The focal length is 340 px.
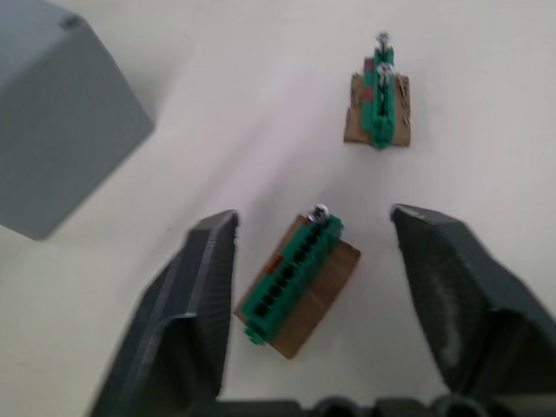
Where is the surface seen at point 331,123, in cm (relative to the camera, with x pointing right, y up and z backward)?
(2.3, 3.8, -15.3)

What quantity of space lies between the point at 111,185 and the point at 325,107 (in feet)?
0.335

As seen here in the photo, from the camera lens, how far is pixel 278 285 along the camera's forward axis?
0.355 ft

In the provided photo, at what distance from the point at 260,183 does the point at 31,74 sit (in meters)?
0.085

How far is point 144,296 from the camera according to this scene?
6.8 centimetres

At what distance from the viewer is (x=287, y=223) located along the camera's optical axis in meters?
0.131

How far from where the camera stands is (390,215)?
0.399 ft

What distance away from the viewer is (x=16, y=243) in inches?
5.55

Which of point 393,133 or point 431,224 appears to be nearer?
point 431,224

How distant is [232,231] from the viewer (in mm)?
113

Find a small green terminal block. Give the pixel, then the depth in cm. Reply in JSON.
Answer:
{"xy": [300, 281], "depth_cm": 10.8}

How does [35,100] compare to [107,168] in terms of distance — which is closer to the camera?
[35,100]

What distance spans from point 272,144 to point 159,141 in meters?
0.054

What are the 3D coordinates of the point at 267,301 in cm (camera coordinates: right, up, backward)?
(-0.4, -2.9, -10.7)

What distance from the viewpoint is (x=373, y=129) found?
13.6 cm

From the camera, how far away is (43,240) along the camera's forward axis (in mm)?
142

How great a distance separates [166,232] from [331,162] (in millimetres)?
73

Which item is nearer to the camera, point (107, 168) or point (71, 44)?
point (71, 44)
